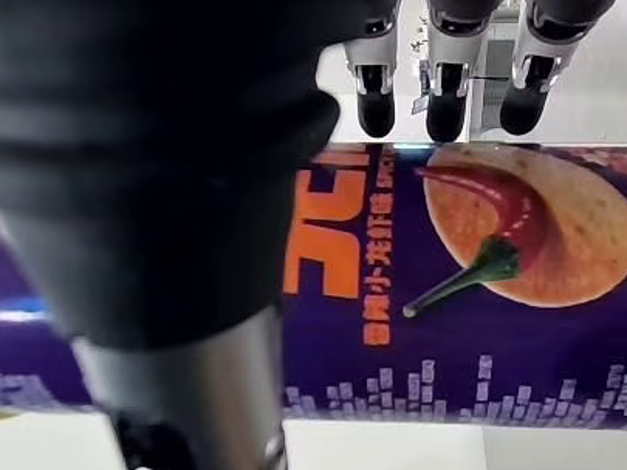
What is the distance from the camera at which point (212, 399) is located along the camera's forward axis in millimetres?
66

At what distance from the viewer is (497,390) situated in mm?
95

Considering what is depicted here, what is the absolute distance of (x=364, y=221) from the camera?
0.337 feet

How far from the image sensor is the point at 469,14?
0.365 ft

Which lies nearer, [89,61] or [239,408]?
[89,61]

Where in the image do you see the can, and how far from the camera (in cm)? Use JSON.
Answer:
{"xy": [584, 285], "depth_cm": 9.2}

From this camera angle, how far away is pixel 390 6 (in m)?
0.111

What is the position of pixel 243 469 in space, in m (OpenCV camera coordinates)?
(-0.010, 0.035, 0.073)

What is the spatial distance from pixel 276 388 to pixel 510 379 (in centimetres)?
5.1

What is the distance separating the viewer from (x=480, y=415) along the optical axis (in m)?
0.099

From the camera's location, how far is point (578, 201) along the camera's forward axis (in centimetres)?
9.9

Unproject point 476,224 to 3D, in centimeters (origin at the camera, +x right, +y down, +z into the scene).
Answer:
(3.6, -0.2, 9.9)

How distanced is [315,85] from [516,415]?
0.269 ft

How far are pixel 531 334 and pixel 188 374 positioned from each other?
67 millimetres

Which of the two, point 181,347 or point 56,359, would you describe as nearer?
point 181,347

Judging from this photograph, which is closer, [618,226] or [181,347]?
[181,347]

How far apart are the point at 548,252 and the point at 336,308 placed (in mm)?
47

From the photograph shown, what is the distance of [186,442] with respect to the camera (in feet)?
0.221
